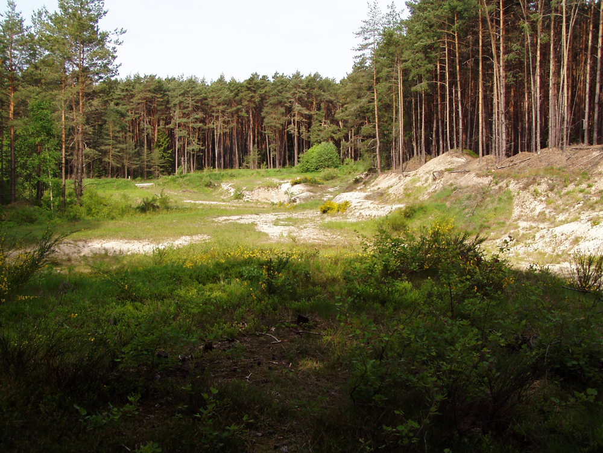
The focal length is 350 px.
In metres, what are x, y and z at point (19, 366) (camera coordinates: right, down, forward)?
(-2.56, 1.28, 3.20)

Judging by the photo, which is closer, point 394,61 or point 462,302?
point 462,302

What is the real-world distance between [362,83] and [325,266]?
35.9m

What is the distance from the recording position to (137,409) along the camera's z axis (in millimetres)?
3150

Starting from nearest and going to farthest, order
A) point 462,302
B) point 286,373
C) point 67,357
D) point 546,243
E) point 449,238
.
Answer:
1. point 67,357
2. point 286,373
3. point 462,302
4. point 449,238
5. point 546,243

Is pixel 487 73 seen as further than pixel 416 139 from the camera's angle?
No

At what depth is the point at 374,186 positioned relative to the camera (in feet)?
107

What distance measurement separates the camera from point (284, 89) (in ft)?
189

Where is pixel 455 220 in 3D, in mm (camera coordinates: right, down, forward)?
(8061, -300, 18375)

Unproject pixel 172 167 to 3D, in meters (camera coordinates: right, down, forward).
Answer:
(-25.27, -11.61, 68.62)

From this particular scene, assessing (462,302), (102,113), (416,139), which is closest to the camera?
(462,302)

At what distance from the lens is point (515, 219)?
53.7 ft

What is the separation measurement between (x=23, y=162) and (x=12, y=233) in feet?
48.0

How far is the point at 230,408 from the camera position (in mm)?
3189

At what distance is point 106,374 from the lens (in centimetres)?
332

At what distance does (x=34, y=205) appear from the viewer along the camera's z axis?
2445cm

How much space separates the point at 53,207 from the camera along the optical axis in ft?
76.6

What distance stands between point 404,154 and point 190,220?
3229 centimetres

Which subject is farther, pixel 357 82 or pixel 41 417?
pixel 357 82

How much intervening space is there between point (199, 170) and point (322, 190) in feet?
126

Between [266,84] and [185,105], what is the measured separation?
14.1m

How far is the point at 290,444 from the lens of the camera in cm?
287

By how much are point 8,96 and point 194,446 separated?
3100cm
